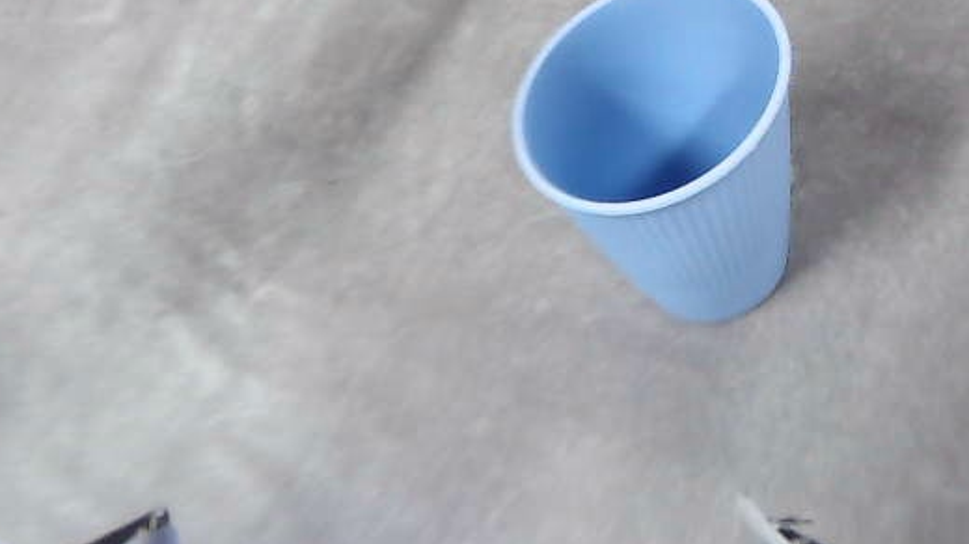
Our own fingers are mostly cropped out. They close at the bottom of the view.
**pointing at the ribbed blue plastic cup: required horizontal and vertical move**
7.1 centimetres right; 4.6 centimetres up

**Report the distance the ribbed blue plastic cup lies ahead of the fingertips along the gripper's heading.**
around 20.8 centimetres

